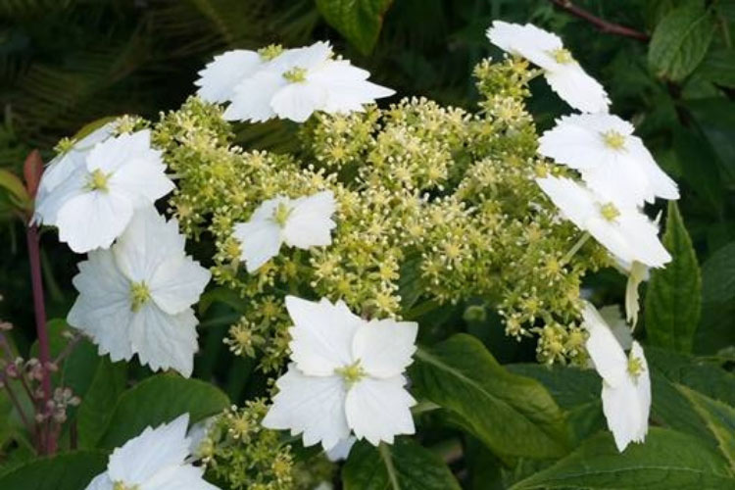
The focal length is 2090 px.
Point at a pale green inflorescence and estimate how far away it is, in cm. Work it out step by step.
Location: (393, 216)
Edge pixels: (177, 192), (609, 259)
Size in the image = sqrt((609 - 177)^2 + (259 - 192)^2) = 437 px
Physical size: about 10.8 cm
Distance from the camera = focal length * physical size / size in the image = 2090 * 10.8 / 437 = 51.7 cm
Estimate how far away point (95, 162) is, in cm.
53.5
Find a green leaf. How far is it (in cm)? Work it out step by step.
Location: (491, 399)
Edge pixels: (418, 352), (565, 450)
Size in the image = sqrt((565 - 418)^2 + (450 - 352)^2) = 177 px
Physical size: about 4.4 cm
Distance from the camera = focal length * physical size / size in the image = 2090 * 4.4 / 177 = 52.0 cm
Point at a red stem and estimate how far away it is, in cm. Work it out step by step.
Location: (40, 322)
Edge pixels: (32, 224), (52, 452)
Size in the image = sqrt((52 - 32)^2 + (452 - 224)^2) = 229 px
Physical size: about 6.0 cm
Distance from the camera = focal length * physical size / size in the image = 2090 * 6.0 / 229 = 54.8 cm
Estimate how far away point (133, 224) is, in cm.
52.3
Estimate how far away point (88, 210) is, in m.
0.52
